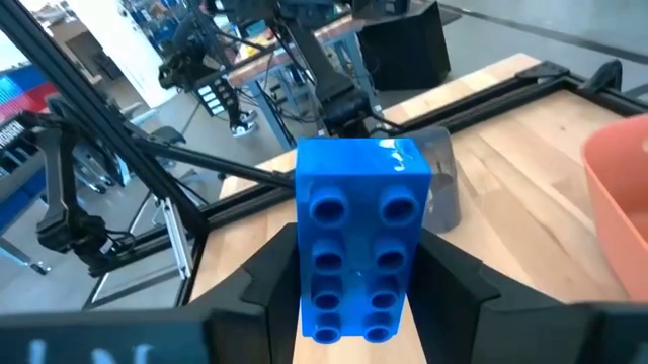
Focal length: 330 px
The direction the grey translucent bin at [441, 217] must move sideways to be horizontally centred in the image is left.
Relative to the blue brick at [362, 177], the grey translucent bin at [441, 217] in camera depth is farther.
